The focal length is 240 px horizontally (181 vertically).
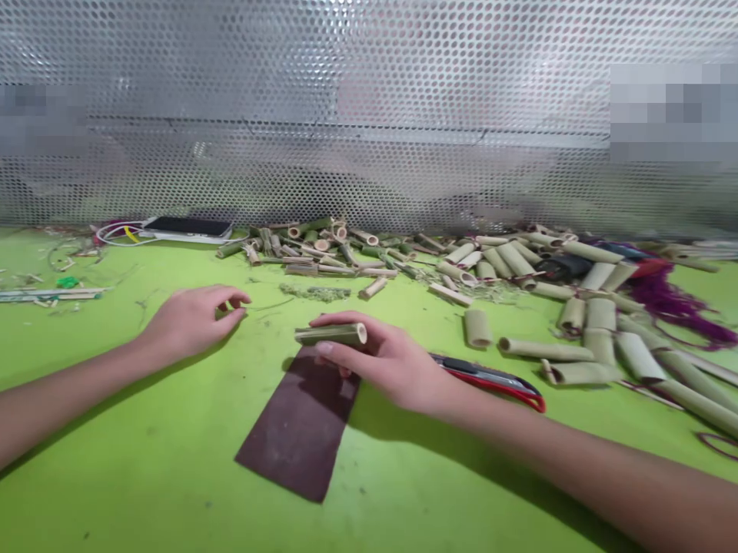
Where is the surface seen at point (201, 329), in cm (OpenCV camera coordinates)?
(-17.5, 7.7, 22.4)

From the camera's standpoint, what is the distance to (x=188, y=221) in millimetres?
451

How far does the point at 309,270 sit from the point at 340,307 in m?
0.108

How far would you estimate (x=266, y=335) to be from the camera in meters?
0.295

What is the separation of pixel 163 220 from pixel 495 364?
0.669 m

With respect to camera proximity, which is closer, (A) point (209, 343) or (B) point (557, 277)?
(A) point (209, 343)

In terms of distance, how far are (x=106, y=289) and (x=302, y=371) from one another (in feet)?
1.149

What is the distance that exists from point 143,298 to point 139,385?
7.17 inches

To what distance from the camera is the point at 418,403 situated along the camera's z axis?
0.206 m

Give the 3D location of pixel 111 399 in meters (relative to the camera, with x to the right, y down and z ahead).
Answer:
(-0.231, 0.152, 0.170)

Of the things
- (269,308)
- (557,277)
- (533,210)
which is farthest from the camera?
(533,210)

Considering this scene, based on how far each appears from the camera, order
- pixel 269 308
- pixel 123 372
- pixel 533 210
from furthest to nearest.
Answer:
pixel 533 210 > pixel 269 308 > pixel 123 372

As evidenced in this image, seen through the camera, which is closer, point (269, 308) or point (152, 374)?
point (152, 374)

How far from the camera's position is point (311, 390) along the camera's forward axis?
9.78 inches

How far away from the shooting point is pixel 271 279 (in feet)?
1.306

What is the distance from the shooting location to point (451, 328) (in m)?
0.388

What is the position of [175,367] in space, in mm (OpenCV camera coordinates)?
(-194, 125, 208)

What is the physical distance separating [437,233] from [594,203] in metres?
0.449

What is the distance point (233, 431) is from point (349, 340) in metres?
0.148

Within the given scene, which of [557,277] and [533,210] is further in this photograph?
[533,210]

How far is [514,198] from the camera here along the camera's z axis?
0.806m

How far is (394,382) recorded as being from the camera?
20.2 centimetres

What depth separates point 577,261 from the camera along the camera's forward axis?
49.9 centimetres
